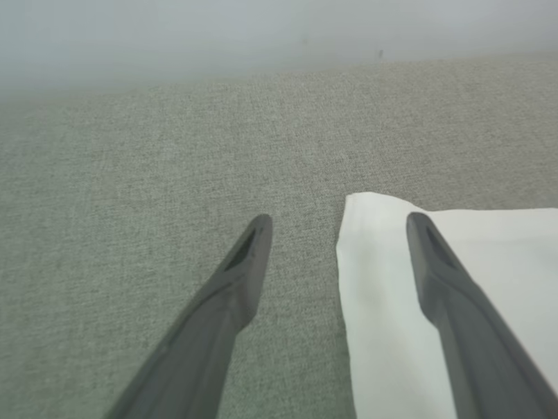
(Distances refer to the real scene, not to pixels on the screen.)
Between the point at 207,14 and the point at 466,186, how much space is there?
285 millimetres

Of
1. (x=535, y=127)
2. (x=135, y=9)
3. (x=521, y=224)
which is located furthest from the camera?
(x=135, y=9)

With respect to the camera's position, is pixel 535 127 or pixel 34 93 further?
pixel 34 93

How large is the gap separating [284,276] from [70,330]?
8.3 centimetres

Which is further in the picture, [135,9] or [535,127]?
[135,9]

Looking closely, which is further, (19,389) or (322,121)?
(322,121)

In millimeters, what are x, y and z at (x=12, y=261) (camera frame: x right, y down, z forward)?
(-110, 22, 155)

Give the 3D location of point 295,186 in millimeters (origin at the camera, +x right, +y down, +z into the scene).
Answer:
(9, -12, 171)

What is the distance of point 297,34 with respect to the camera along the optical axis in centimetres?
35.1

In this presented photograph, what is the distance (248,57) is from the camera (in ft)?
1.207

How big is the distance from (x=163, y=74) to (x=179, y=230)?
27.1 cm

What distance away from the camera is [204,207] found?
164mm

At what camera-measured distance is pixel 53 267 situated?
0.153 meters

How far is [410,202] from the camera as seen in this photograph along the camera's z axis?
16.3cm

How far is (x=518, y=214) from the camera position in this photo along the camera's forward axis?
0.157m

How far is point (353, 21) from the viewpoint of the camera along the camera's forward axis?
0.346 metres

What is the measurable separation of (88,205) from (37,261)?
0.101 ft

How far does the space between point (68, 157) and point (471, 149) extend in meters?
0.220

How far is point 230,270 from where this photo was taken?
0.290 feet

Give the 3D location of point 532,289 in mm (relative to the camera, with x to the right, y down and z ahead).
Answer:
(117, 38, 138)

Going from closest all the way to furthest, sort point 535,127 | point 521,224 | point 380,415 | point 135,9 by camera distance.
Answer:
point 380,415 < point 521,224 < point 535,127 < point 135,9

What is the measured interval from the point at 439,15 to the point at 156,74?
1.017ft

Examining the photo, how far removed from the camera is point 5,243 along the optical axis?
0.528 feet
